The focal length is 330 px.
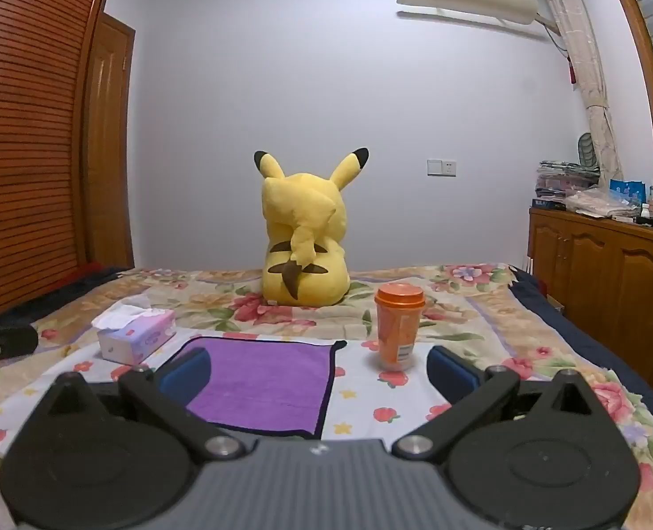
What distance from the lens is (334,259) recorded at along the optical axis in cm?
89.7

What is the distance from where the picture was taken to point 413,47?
1.588 m

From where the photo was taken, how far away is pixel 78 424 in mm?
51

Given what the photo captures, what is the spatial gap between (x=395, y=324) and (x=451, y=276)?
0.650 m

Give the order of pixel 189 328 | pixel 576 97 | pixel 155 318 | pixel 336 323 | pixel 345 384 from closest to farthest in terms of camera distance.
pixel 345 384
pixel 155 318
pixel 189 328
pixel 336 323
pixel 576 97

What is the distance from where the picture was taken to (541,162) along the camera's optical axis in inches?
63.28

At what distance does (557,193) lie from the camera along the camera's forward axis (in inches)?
56.76

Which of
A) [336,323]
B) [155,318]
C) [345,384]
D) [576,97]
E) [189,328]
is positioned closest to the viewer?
[345,384]

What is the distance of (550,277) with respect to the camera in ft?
4.953

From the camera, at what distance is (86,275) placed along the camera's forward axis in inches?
35.81

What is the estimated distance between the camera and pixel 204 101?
1750 mm

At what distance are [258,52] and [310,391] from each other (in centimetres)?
194.7

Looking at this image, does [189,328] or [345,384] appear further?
[189,328]

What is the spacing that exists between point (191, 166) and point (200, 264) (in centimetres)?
62.7

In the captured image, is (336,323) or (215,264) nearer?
(336,323)

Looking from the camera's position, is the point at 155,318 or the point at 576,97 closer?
the point at 155,318

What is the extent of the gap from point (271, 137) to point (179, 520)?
76.03 inches

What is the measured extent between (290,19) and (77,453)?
2.208m

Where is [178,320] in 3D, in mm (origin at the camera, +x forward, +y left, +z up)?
(772, 380, -140)

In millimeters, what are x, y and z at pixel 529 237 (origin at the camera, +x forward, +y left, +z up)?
(1753, -1262, 179)

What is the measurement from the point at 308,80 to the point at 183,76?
2.712ft

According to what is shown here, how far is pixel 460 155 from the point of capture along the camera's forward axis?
170.9 centimetres

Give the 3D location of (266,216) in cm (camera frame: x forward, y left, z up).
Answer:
(85.8, 16.1, 13.1)
